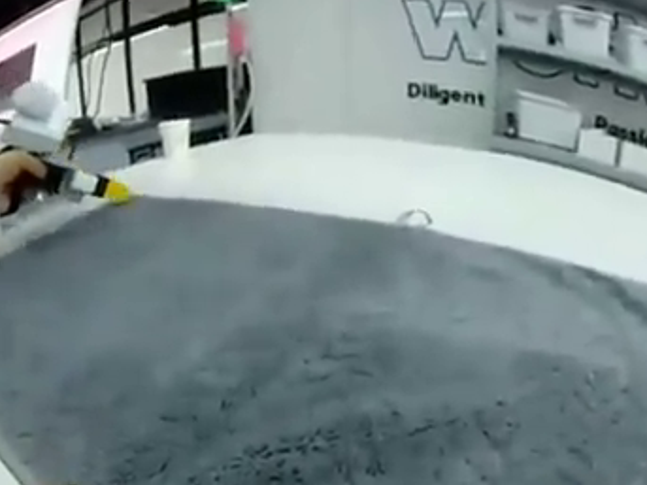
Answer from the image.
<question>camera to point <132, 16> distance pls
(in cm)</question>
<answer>368.7</answer>
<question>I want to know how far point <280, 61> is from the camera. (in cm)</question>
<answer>272.7</answer>
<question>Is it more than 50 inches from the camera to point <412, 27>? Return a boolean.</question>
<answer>True</answer>
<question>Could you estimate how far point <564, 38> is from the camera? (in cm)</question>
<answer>158.1</answer>
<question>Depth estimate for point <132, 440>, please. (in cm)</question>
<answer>13.9</answer>
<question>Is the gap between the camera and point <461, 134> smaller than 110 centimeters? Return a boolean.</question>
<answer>False</answer>
